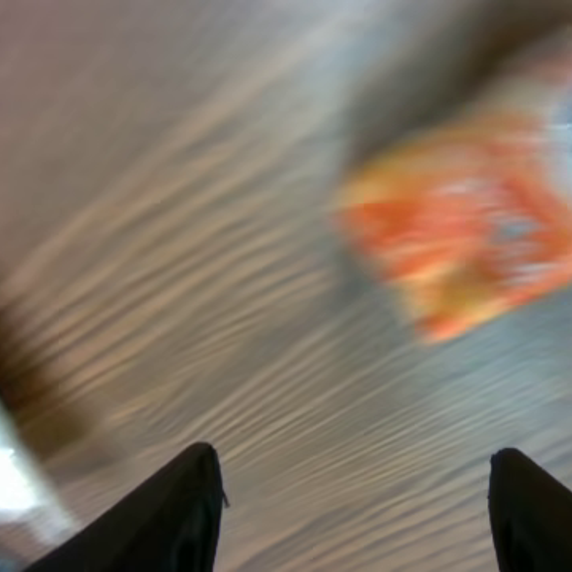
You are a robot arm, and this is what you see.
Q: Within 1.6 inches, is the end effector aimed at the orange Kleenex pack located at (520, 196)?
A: no
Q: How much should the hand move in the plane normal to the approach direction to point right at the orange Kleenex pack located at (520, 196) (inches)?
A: 1.6 to the right; 1.5 up
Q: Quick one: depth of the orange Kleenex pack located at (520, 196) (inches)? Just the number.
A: 5.2
